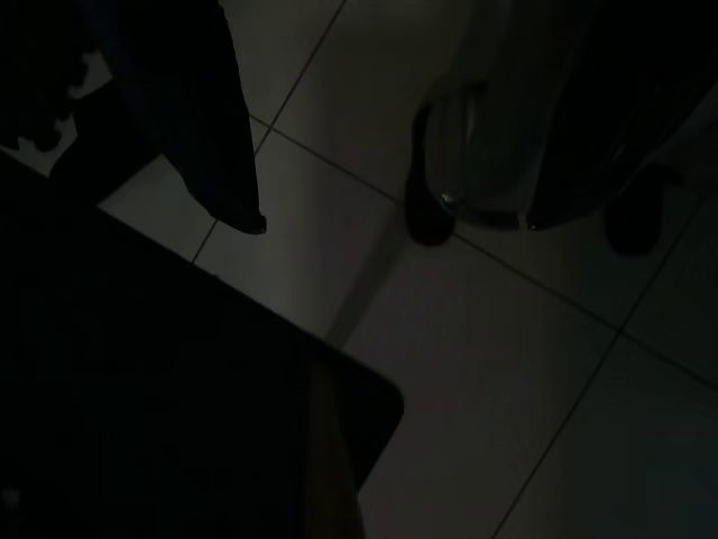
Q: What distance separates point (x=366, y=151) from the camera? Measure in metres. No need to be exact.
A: 0.62 metres.
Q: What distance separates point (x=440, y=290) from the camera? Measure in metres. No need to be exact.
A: 0.63 metres.
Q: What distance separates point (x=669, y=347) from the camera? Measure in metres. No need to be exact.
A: 0.61 metres.
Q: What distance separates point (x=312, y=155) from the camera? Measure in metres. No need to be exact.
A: 0.63 metres.
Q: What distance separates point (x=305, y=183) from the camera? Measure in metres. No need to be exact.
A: 0.64 metres.
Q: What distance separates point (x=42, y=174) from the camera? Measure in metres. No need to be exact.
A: 0.68 metres.
